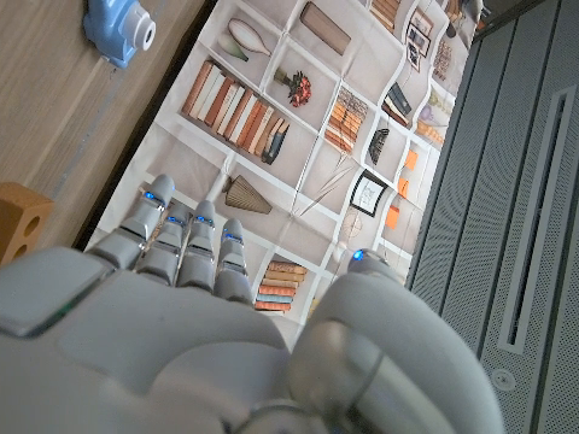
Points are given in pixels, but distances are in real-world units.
how far between pixel x=493, y=183 and pixel x=382, y=45
Tell me briefly. Answer: Looks like 108 centimeters.
Pixel x=478, y=88 nearer to the lens than pixel x=382, y=45? Return a boolean. Answer: false
need distance pixel x=467, y=206 to pixel x=478, y=88
Tell me briefly. Answer: Roughly 81 centimeters.
At what distance from the camera does pixel x=493, y=183 appear? Tell me briefly. Answer: It's about 158 centimeters away.
Of pixel x=440, y=174 and pixel x=191, y=187, which lies nearer to the camera? Tell me briefly. Answer: The closer one is pixel x=191, y=187.
Work out which of pixel x=467, y=206 and pixel x=341, y=218 is closer to the camera. Tell me briefly. Answer: Pixel x=341, y=218, it seems.
In three-dimensional space, how far apart are pixel x=341, y=218 and pixel x=440, y=174? Tell me briefly. Answer: It's about 135 centimeters.
